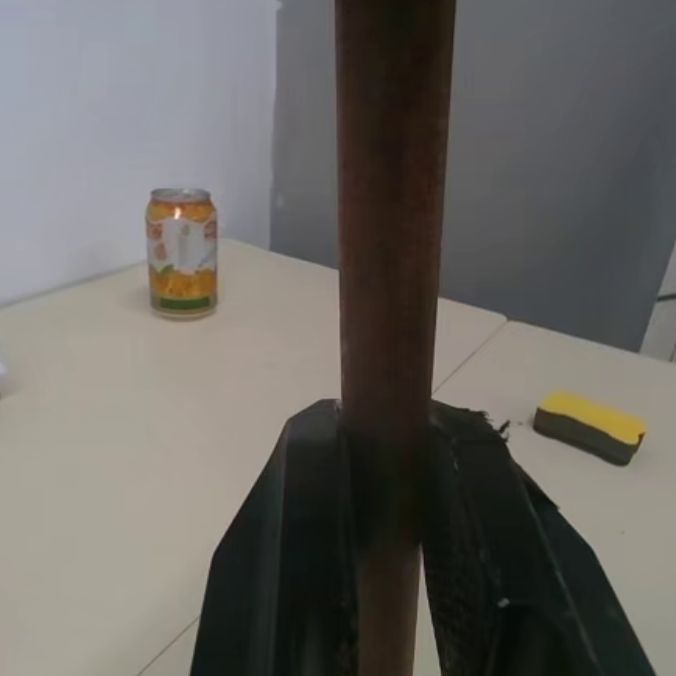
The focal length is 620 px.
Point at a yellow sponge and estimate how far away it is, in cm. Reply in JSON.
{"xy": [597, 429], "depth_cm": 39.9}
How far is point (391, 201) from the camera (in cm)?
7.0
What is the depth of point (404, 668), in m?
0.099
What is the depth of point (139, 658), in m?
0.257
